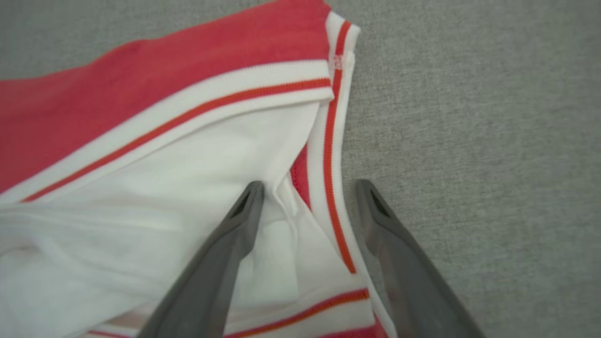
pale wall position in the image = Not found
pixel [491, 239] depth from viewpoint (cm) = 9.0
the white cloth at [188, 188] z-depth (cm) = 9.9
